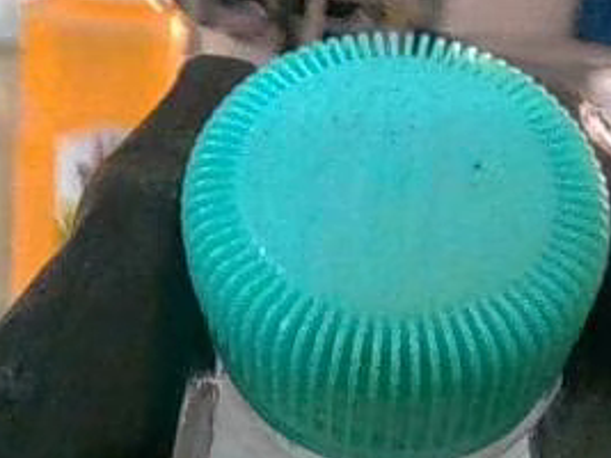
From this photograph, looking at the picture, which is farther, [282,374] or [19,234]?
[19,234]

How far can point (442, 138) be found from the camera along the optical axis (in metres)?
0.070

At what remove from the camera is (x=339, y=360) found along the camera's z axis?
0.063m

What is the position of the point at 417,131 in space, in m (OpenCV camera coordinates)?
(0.008, -0.007, 0.070)

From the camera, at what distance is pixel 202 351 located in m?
0.067

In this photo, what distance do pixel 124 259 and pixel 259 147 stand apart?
0.013 metres

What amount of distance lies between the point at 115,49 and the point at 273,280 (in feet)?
0.825

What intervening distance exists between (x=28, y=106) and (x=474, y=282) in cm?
26.9

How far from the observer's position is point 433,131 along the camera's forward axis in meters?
0.070

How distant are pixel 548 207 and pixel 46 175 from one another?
0.269 m

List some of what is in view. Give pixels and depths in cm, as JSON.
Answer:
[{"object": "teal cap", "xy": [394, 241], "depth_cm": 6.5}]

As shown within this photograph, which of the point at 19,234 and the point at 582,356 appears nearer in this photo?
the point at 582,356

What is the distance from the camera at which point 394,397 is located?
6.5cm

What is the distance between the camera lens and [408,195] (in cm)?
6.7

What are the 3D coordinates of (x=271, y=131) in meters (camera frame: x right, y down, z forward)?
(-0.003, -0.007, 0.070)

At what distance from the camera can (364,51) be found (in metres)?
0.074

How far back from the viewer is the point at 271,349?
0.214ft

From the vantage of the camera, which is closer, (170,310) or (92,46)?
(170,310)
